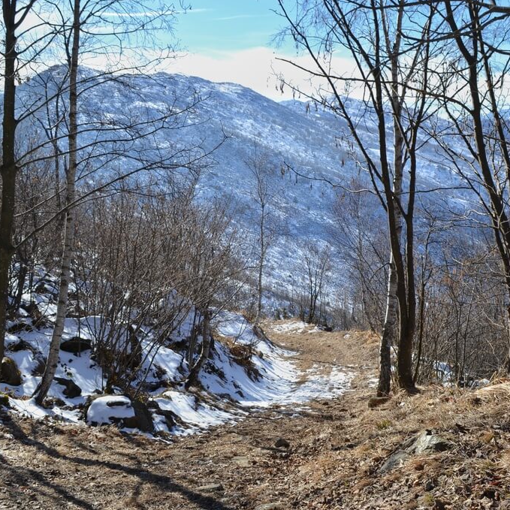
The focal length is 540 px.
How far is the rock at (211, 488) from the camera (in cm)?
548.4
